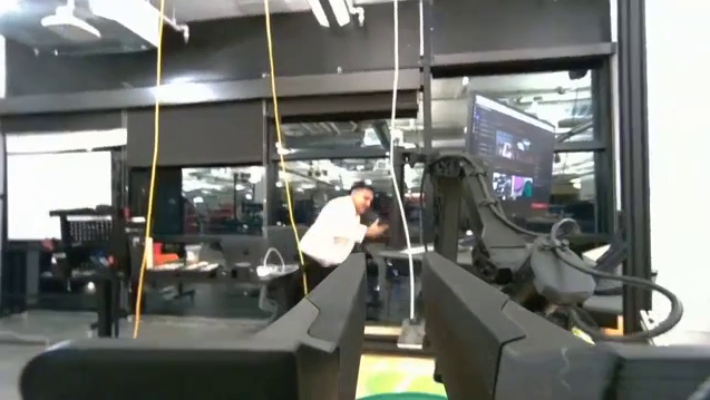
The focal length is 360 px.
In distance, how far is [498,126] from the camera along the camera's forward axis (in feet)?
3.594

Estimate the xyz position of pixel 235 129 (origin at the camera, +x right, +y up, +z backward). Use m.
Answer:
(-1.085, 0.637, -3.293)

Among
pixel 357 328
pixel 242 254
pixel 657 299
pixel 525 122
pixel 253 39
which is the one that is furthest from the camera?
pixel 253 39

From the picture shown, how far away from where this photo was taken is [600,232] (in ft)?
10.036

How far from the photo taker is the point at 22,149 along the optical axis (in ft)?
11.489

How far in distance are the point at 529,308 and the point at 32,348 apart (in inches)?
152.59

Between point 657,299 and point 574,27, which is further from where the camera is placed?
point 574,27

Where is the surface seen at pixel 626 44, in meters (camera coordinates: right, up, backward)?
(0.511, 0.293, -0.669)

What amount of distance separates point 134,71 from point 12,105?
4.037 ft

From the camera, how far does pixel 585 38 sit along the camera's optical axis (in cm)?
285.2

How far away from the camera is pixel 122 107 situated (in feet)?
11.094

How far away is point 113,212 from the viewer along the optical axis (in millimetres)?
2027

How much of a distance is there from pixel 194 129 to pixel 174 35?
0.916m

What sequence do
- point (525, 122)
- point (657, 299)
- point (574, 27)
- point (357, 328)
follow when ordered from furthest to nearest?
point (574, 27), point (525, 122), point (657, 299), point (357, 328)

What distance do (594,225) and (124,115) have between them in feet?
14.467

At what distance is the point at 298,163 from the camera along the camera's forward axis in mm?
3490

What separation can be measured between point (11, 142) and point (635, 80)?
4811 mm

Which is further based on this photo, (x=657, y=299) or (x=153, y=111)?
(x=153, y=111)

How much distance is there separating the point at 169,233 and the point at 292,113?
64.95 inches

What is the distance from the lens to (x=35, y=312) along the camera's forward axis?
140.68 inches

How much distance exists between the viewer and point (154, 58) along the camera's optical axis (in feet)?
11.153

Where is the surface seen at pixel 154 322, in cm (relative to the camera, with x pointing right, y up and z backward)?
(-192.4, -117.6, -343.4)

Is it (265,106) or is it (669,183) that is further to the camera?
(265,106)
